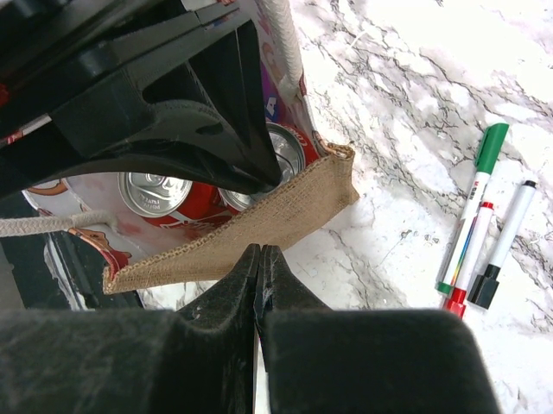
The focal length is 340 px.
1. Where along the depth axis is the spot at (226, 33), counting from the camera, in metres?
~0.11 meters.
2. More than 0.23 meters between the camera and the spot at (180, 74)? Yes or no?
No.
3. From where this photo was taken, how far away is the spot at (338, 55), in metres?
~0.31 meters.
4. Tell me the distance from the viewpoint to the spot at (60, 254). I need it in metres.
~0.36 meters.
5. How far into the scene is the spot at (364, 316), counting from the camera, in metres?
~0.03 meters.
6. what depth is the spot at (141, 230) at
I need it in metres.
~0.21 meters.
